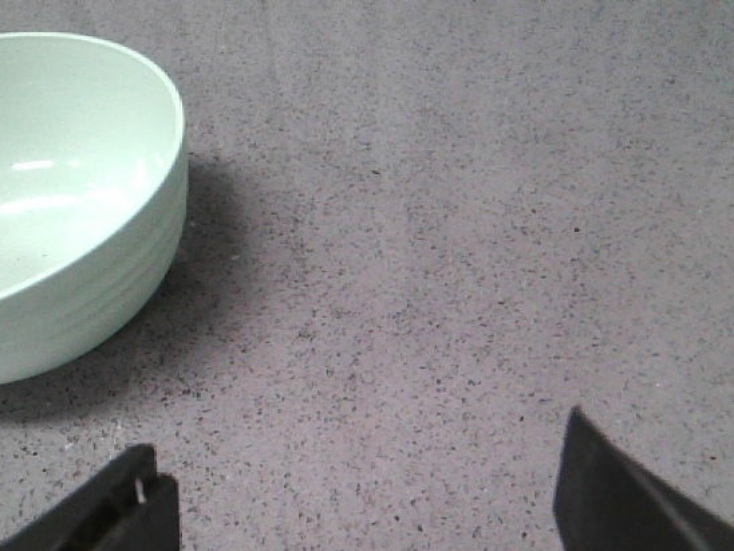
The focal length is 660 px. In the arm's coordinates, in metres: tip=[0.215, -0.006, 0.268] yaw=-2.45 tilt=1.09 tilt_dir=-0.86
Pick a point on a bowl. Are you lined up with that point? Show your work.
Bowl: pixel (46, 201)
Where the gripper would land if lowered vertically: below the picture
Offset right in the picture ~ -0.185 m
Offset up in the picture ~ 0.247 m
Picture right, in the arm's axes = (cos(yaw), sin(yaw)) = (cos(-2.45), sin(-2.45)) = (-0.770, -0.638)
Picture up, in the arm's axes = (-sin(yaw), cos(yaw)) = (0.638, -0.770)
Move = offset right * picture right + offset up * picture up = -0.185 * (-0.770, -0.638) + 0.247 * (0.638, -0.770) = (0.300, -0.072) m
Goal = tip + move = (0.215, -0.006) + (0.300, -0.072) = (0.515, -0.078) m
Length of the move = sqrt(0.300**2 + (-0.072)**2) = 0.309 m
Lined up (within 0.02 m)? 0.309 >= 0.02, so no
